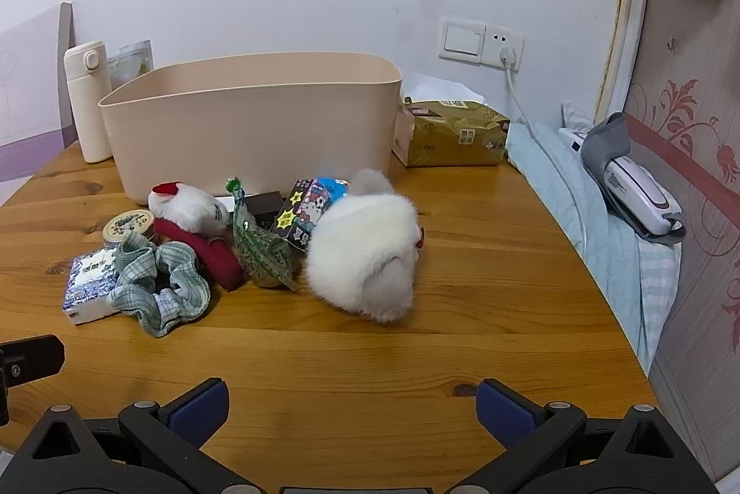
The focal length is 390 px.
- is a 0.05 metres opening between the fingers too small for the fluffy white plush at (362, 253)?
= Yes.
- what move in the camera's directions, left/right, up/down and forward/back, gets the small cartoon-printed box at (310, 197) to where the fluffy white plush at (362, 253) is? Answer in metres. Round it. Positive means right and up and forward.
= +0.04, -0.05, -0.04
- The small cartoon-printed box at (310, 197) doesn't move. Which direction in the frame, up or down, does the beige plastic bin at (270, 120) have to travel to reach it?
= down
